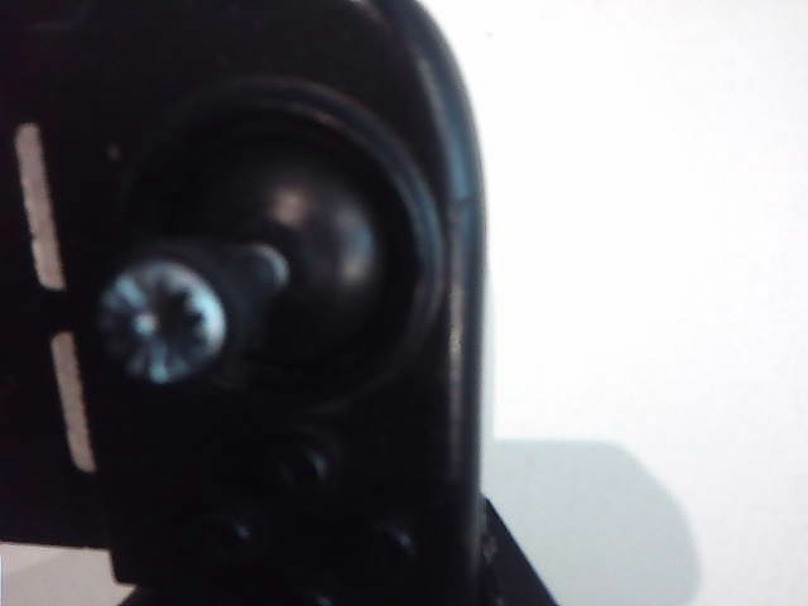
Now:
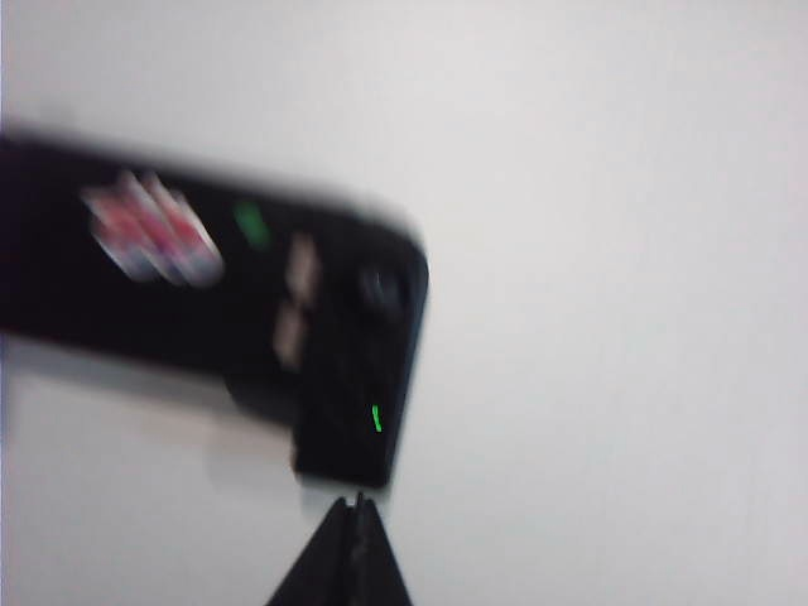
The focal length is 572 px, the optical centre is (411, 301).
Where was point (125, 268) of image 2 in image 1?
out of view
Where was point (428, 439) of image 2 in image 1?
[543, 547]
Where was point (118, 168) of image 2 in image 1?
out of view
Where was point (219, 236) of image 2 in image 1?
out of view
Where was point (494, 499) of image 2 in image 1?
out of view
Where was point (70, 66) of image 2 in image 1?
out of view
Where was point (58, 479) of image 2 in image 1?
out of view
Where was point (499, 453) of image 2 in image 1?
[722, 553]
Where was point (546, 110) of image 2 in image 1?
out of view
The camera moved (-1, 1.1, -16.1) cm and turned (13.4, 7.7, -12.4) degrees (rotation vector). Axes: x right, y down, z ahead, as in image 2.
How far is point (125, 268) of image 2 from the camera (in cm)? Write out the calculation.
In image 1: out of view, so can't triangulate
Estimated depth ≈ 22.4 cm
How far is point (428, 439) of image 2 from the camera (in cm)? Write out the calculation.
In image 1: (543, 547)
Lens distortion: small
With the camera's turn undone = (543, 547) rotated by (-13.4, -7.7, 12.4) degrees = (399, 738)
Disparity in y = 738 − 439 = 299 px
Pixels from centre = 738 − 301 = 437 px
Depth = (focal length × move down − pixels from centre × move ahead) / disparity = (572 × 1.1 − 437 × (-16.1)) / 299 = (629.2 − (-7035.7)) / 299 = 7664.9 / 299 = 25.6 cm
